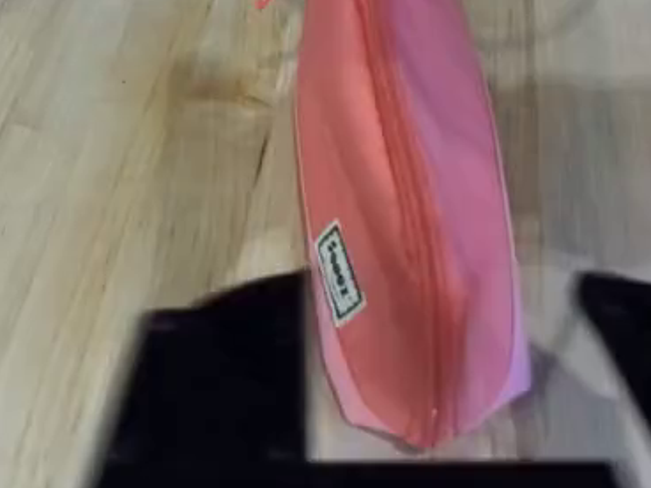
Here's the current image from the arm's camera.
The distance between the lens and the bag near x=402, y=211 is 8.7 inches.
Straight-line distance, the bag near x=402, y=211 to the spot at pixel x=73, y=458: 6.4 inches.
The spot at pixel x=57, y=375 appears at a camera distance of 10.6 inches.
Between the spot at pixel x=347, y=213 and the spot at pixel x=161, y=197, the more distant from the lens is the spot at pixel x=161, y=197.
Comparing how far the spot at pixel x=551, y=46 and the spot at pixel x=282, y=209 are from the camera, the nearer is the spot at pixel x=282, y=209.
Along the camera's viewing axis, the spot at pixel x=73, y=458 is 10.0 inches out.
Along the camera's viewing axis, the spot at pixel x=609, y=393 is 10.6 inches out.
